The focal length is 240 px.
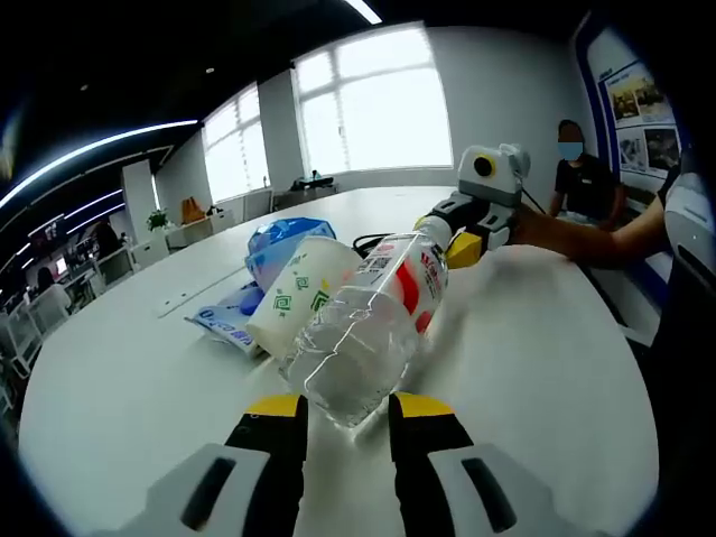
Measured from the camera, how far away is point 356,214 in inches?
29.98

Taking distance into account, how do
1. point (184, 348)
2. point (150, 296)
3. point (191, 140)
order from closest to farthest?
point (184, 348), point (150, 296), point (191, 140)

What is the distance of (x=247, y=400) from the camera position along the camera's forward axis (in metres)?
0.141

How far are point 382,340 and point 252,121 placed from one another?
3.954 m

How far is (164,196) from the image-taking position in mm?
4608

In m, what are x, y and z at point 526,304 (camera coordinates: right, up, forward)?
(0.180, -0.034, 0.206)

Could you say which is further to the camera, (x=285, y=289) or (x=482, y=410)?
(x=285, y=289)

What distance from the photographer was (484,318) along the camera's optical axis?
0.199 meters

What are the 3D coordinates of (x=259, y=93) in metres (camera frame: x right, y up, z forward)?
(-1.426, 2.633, 2.601)

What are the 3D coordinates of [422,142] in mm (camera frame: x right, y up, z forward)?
(640, 1248, 2061)

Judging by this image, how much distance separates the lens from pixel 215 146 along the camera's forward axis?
11.245 feet

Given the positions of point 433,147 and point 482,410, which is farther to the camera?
point 433,147

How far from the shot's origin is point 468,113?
5.491 ft

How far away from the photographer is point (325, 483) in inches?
3.35

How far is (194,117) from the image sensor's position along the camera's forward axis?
304.1 centimetres

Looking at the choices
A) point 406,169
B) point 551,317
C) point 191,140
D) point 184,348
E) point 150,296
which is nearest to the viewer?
point 551,317

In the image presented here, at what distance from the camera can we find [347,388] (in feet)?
0.334

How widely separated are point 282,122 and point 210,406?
3.361m

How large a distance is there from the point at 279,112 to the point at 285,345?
3.428 meters

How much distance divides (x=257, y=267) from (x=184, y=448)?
7.51 inches

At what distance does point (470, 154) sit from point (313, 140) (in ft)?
9.413

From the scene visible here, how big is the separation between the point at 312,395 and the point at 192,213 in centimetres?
363.8

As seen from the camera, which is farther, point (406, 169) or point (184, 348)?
point (406, 169)
